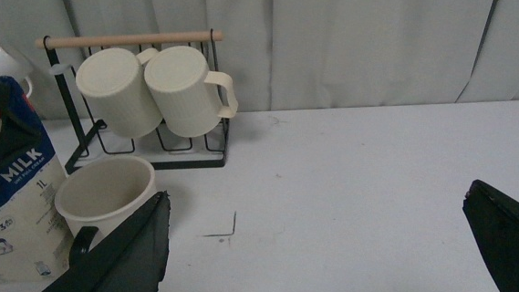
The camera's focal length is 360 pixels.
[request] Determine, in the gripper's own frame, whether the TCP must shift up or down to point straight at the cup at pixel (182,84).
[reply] For pointing at the cup at pixel (182,84), the required vertical shift in the gripper's own frame is down.
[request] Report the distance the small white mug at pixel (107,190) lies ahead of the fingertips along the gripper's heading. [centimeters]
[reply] Roughly 23.2 centimeters.
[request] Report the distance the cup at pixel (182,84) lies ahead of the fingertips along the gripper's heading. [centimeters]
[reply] Roughly 29.8 centimeters.
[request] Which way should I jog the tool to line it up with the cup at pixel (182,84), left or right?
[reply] left
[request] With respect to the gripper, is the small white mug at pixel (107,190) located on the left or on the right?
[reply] For the small white mug at pixel (107,190), it's left.
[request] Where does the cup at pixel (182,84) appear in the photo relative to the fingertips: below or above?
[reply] In the photo, the cup at pixel (182,84) is above the fingertips.
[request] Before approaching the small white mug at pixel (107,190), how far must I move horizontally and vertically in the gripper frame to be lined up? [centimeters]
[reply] Aligning the claw with the small white mug at pixel (107,190) in the gripper's own frame takes 19.6 centimeters left and 21.1 centimeters down.
